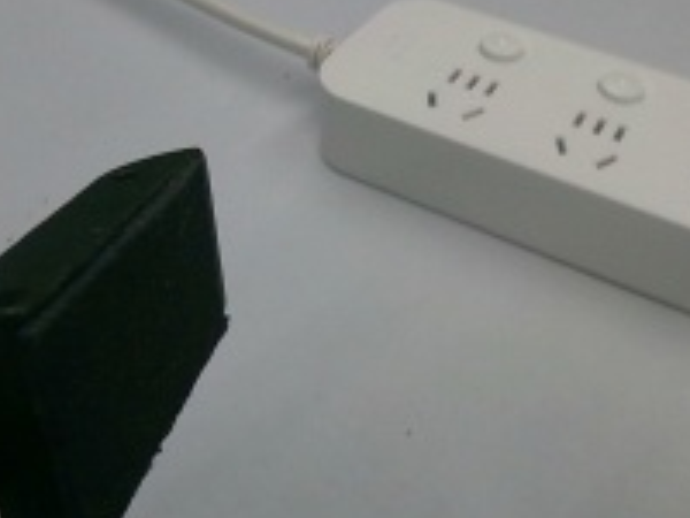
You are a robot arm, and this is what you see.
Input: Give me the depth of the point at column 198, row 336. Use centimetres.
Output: Roughly 9.8 cm.
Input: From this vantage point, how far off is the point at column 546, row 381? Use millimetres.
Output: It's about 194 mm away.
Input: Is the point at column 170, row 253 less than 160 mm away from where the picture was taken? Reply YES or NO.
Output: YES
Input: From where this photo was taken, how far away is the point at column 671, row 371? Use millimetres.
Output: It's 193 mm away.
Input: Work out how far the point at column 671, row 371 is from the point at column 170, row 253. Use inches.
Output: 6.0 in or so.
